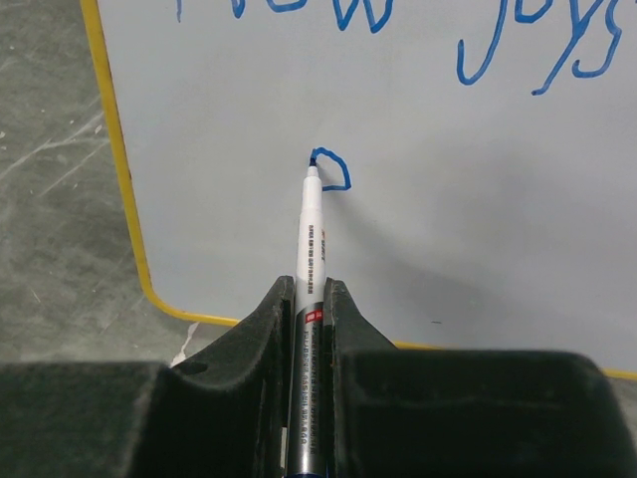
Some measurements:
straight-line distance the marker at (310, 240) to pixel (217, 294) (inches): 4.9
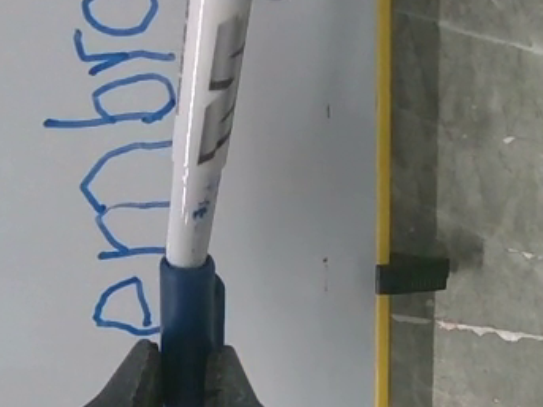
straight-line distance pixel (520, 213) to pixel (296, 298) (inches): 4.0
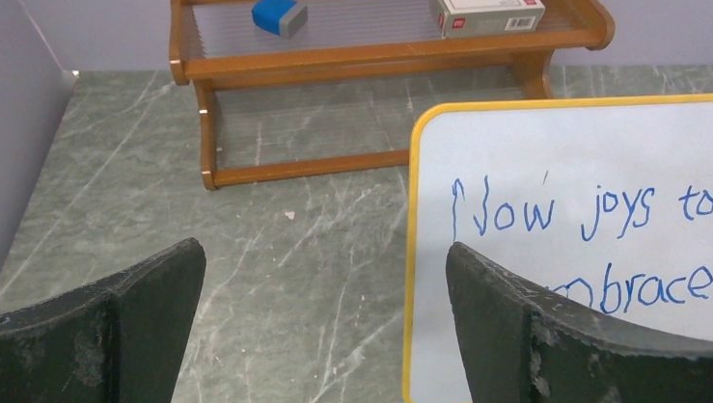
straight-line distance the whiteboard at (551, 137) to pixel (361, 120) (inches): 13.2
